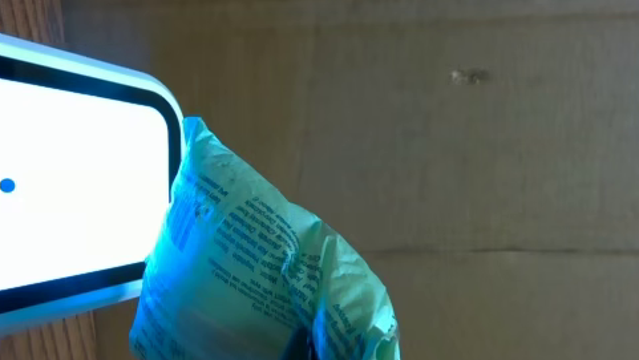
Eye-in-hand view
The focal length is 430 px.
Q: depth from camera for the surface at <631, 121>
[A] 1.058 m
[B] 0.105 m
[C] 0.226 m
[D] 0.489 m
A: [C] 0.226 m
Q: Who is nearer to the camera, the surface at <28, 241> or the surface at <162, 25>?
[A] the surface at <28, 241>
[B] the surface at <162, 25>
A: [A] the surface at <28, 241>
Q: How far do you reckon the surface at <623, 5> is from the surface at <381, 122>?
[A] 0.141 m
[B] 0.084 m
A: [A] 0.141 m
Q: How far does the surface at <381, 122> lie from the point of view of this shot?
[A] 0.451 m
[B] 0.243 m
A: [B] 0.243 m
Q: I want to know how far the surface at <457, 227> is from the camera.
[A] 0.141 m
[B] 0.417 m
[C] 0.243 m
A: [C] 0.243 m
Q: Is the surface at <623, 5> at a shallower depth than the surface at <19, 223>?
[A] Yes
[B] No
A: [B] No
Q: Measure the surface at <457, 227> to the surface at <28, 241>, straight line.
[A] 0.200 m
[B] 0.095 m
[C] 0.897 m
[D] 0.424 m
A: [A] 0.200 m
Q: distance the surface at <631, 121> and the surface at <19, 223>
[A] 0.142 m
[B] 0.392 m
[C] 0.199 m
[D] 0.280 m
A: [D] 0.280 m
